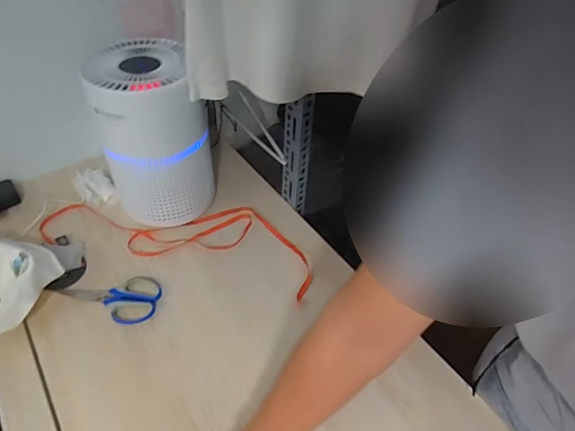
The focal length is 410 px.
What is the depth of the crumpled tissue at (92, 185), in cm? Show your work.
Opposite edges: (74, 186), (114, 187)
Real span ≈ 8.7 cm
Apparent span = √((114 − 74)² + (187 − 186)²) = 40 px
Distance from the camera = focal length × real span / apparent span = 410 × 8.7 / 40 = 89.2 cm
